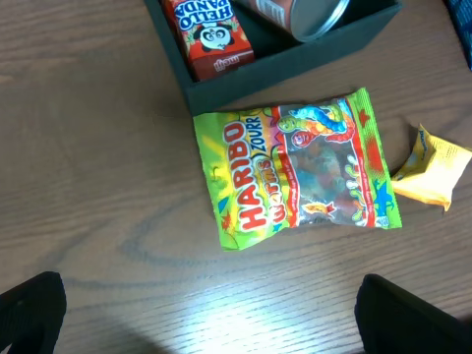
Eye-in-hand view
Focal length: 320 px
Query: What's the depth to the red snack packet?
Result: 291 mm
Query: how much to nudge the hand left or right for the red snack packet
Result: Right 9 mm
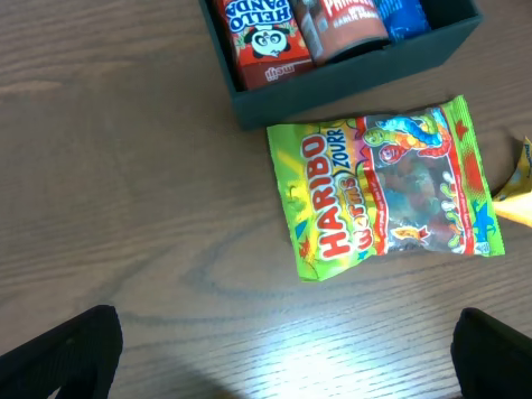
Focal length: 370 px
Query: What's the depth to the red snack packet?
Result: 296 mm
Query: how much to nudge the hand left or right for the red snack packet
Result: Left 10 mm
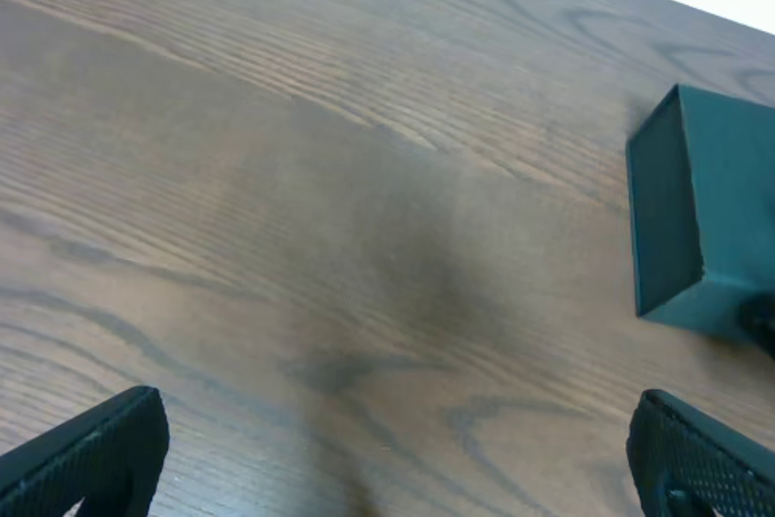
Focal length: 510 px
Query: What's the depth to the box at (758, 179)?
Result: 370 mm
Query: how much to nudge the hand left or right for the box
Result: Right 268 mm
